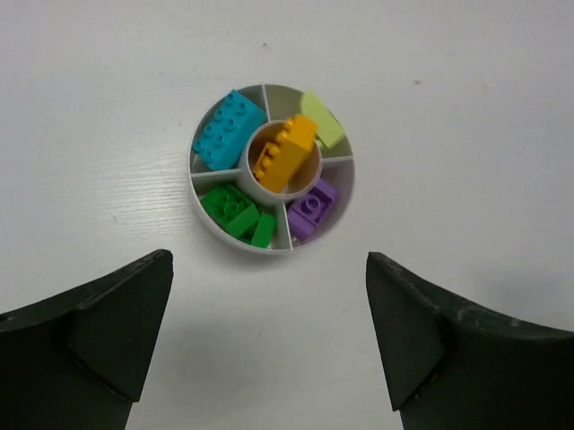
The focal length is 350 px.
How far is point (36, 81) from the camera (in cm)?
33.6
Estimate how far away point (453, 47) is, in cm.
46.8
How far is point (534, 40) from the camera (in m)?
0.507
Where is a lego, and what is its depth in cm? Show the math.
Location: (220, 145)
Opposite edges: (207, 164), (250, 101)
Size in the image = sqrt((250 - 207)^2 + (164 - 101)^2) = 76 px
Real size: about 6.1 cm
Depth = focal length * real size / size in the image = 350 * 6.1 / 76 = 28.1 cm
